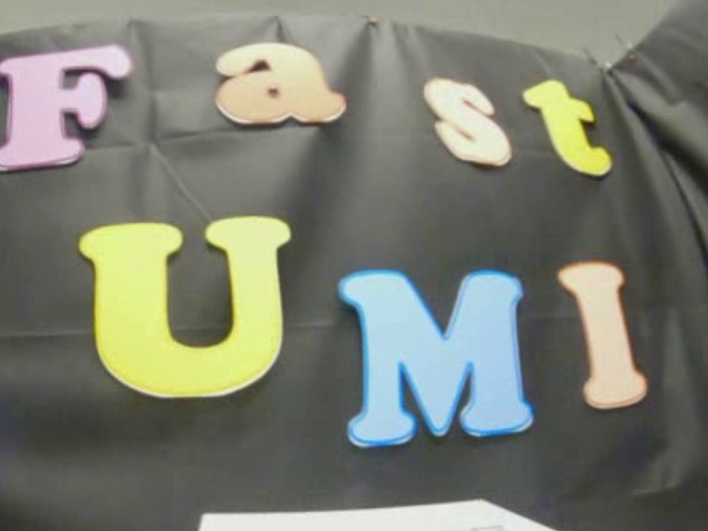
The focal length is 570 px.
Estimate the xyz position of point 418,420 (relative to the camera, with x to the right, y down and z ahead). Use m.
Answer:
(0.124, 0.281, 0.928)

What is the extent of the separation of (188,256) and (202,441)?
1.154ft

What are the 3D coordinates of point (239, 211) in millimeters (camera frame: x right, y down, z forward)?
(-201, -109, 990)

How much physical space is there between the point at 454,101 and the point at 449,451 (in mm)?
855

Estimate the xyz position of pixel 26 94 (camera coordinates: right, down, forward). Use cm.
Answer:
(-63.9, -45.2, 100.8)

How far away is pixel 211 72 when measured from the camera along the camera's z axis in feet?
3.724

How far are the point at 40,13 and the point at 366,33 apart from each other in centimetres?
185.4

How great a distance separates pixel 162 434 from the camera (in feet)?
2.583

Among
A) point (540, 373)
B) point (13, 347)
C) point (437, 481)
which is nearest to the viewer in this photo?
point (13, 347)

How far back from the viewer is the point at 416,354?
0.973 m

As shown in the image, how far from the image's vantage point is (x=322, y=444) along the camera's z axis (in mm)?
861

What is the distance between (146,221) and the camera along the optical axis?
0.927 metres

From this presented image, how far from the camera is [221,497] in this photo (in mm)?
777

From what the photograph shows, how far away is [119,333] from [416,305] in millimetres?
526

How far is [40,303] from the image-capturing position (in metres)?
0.802

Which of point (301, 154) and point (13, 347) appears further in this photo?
point (301, 154)

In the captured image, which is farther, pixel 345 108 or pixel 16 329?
pixel 345 108

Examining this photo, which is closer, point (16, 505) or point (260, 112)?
point (16, 505)

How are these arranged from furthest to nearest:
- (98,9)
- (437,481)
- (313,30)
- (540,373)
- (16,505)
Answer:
(98,9)
(313,30)
(540,373)
(437,481)
(16,505)

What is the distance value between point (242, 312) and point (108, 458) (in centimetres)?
34.6

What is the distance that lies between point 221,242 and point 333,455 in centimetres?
44.0

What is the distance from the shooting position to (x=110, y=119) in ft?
3.331

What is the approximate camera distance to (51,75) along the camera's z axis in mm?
1048
